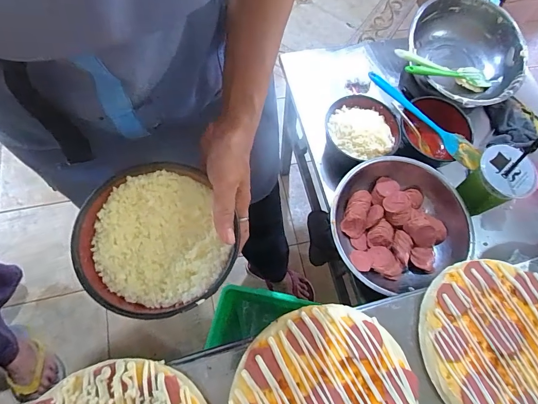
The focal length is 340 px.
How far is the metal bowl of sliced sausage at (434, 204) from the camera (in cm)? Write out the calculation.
Endpoints: (331, 225), (473, 226)
Actual size ≈ 24.7 cm
Size in pixels = √((473 − 331)² + (226 − 225)²) = 142 px
Depth = focal length × actual size ÷ size in pixels = 340 × 24.7 ÷ 142 = 59.1 cm
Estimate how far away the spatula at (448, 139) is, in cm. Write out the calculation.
Endpoints: (368, 75), (479, 164)
Actual size ≈ 26.9 cm
Size in pixels = √((479 − 368)² + (164 − 75)²) = 142 px
Depth = focal length × actual size ÷ size in pixels = 340 × 26.9 ÷ 142 = 64.4 cm
